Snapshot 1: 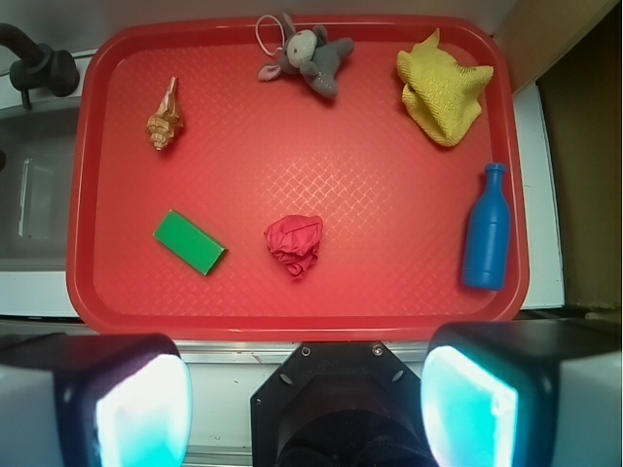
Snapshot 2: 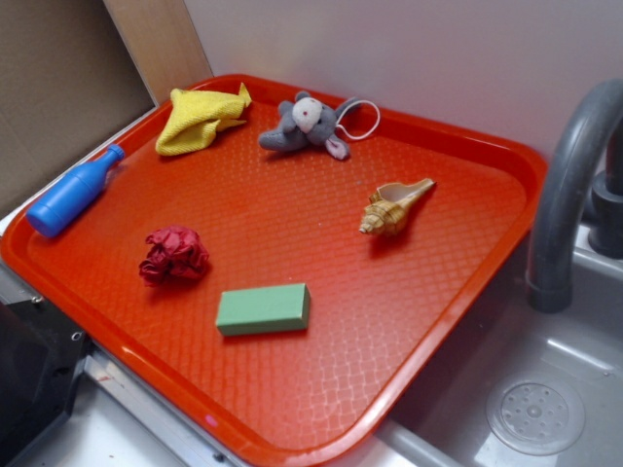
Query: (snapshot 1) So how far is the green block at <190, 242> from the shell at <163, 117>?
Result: 11.5 cm
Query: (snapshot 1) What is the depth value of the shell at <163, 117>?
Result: 28.4 cm
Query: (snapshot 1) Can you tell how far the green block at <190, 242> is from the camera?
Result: 28.8 cm
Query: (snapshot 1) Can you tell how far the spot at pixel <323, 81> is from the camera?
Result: 29.0 cm
